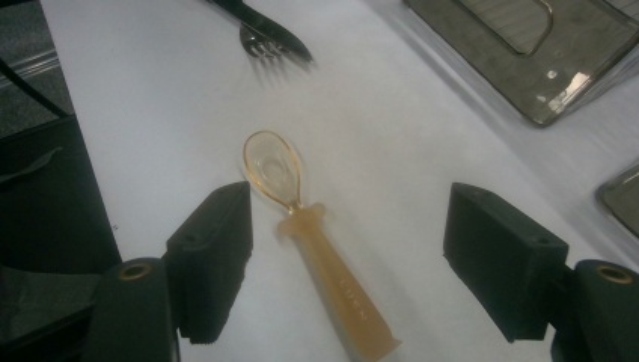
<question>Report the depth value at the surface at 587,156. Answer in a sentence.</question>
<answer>The surface at 587,156 sits about 200 mm away.</answer>
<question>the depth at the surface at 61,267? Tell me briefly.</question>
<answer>Depth: 234 mm.</answer>
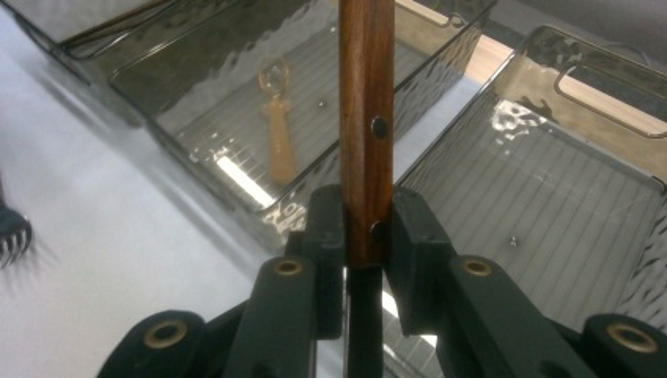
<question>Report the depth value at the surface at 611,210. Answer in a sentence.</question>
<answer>The surface at 611,210 sits about 263 mm away.</answer>
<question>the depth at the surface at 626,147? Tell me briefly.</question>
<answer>Depth: 274 mm.</answer>
